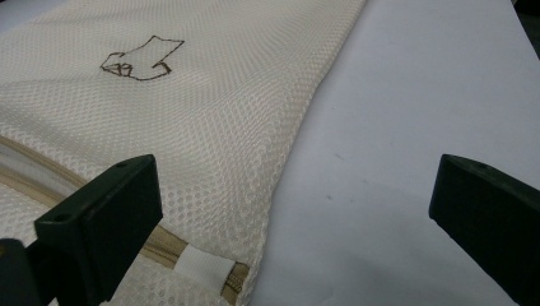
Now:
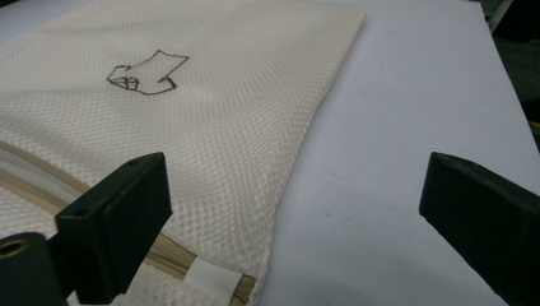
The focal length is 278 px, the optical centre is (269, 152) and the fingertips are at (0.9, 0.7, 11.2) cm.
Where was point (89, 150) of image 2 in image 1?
[80, 138]
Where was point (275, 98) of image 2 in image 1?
[272, 76]
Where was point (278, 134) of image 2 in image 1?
[274, 113]
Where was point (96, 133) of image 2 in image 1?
[87, 120]
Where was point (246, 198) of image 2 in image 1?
[239, 181]
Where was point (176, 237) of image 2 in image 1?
[166, 224]
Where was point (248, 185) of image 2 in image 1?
[242, 167]
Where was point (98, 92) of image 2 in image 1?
[90, 79]
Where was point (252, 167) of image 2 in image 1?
[247, 148]
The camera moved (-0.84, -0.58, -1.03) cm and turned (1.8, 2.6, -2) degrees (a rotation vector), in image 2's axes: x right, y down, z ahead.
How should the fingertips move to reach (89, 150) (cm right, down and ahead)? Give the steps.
In image 1: (80, 138)
Lens distortion: small
Corrected for the turn = (80, 138) rotated by (-1.8, -2.6, 2) degrees = (62, 139)
Shift in x = 62 - 89 = -27 px
Pixels from centre = 62 - 269 = -207 px
Depth = (focal length · move right - pixels from centre · move ahead) / shift = (278 · (-0.84) - (-207) · (-1.03)) / (-27) = (-233.52 - 213.21) / (-27) = -446.73 / (-27) = 16.5 cm
Right of the camera = (x - centre x) · depth / focal length = (89 - 269) · 16.5 / 278 = -10.7 cm
Down from the camera = (y - centre y) · depth / focal length = (150 - 152) · 16.5 / 278 = -0.1 cm
From the fingertips = (right, down, depth) - fingertips = (-10.7, -0.1, 16.5) - (0.9, 0.7, 11.2) = (-11.6, -0.8, 5.3) cm
Between the fingers? no
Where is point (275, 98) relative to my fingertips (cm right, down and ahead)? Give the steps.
In image 1: (272, 76)
Lens distortion: small
Corrected for the turn = (272, 76) rotated by (-1.8, -2.6, 2) degrees = (262, 85)
Shift in x = 262 - 275 = -13 px
Pixels from centre = 262 - 269 = -7 px
Depth = (focal length · move right - pixels from centre · move ahead) / shift = (278 · (-0.84) - (-7) · (-1.03)) / (-13) = (-233.52 - 7.21) / (-13) = -240.73 / (-13) = 18.5 cm
Right of the camera = (x - centre x) · depth / focal length = (275 - 269) · 18.5 / 278 = 0.4 cm
Down from the camera = (y - centre y) · depth / focal length = (98 - 152) · 18.5 / 278 = -3.6 cm
From the fingertips = (right, down, depth) - fingertips = (0.4, -3.6, 18.5) - (0.9, 0.7, 11.2) = (-0.5, -4.3, 7.3) cm
Between the fingers? no
